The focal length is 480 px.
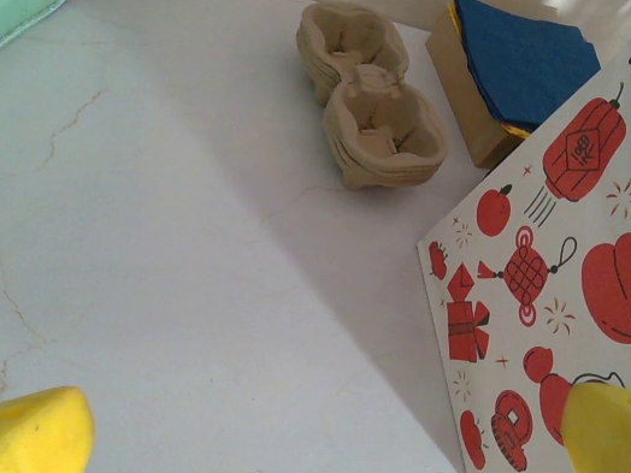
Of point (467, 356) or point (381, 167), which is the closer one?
point (467, 356)

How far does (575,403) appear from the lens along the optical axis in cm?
9.1

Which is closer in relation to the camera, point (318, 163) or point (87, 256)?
point (87, 256)

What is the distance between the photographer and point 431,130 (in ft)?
1.437

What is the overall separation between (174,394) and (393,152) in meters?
0.290

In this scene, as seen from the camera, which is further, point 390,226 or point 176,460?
point 390,226

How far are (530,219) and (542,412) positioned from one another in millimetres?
122

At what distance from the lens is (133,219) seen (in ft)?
1.248

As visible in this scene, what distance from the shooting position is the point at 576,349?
0.894ft

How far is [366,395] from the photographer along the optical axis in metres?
0.368

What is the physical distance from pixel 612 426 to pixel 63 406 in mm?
96

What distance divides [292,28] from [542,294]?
0.419 metres

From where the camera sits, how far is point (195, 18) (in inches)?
20.28

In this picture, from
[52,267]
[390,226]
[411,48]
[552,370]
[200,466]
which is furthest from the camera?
[411,48]

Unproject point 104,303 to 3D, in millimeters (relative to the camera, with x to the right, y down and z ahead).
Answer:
(-153, 49, 342)

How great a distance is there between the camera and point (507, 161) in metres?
0.338

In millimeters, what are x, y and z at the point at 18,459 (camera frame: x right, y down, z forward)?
(-47, 35, 74)

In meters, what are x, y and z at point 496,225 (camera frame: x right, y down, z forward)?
(0.132, -0.008, 0.343)

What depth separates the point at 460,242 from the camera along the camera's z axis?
383mm

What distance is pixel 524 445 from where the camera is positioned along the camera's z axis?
305 mm

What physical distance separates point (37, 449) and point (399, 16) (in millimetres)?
689

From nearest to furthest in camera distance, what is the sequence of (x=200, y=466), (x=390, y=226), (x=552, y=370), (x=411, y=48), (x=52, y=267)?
(x=552, y=370) < (x=200, y=466) < (x=52, y=267) < (x=390, y=226) < (x=411, y=48)

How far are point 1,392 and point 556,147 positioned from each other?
15.05 inches
